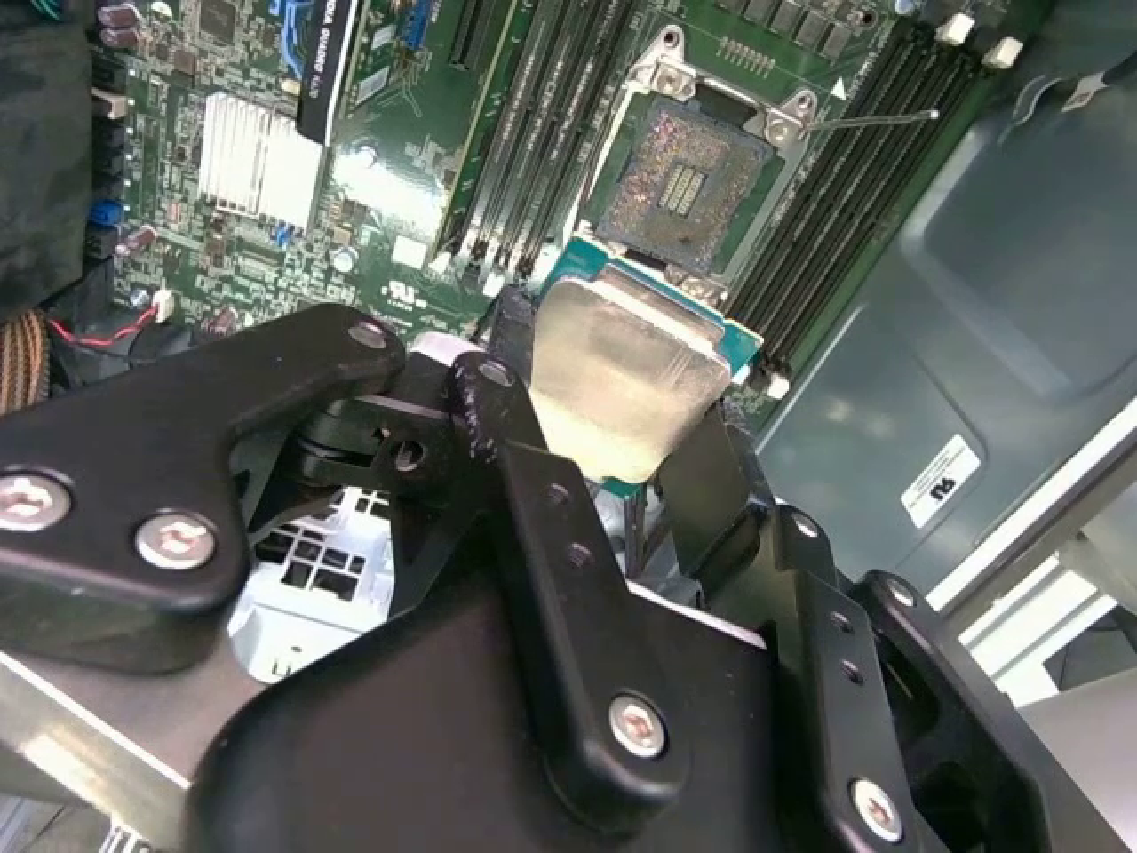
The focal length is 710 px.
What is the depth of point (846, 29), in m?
0.244
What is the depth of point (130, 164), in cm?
28.1
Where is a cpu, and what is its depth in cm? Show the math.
Position in the image: (626, 381)
Opposite edges: (534, 325), (698, 421)
Size in pixels = √((698 - 534)² + (421 - 325)²) = 190 px
True size ≈ 4.1 cm
Depth = focal length · true size / size in pixels = 710 · 4.1 / 190 = 15.3 cm
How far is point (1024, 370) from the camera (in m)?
0.209
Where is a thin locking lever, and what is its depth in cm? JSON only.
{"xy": [874, 119], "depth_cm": 26.0}
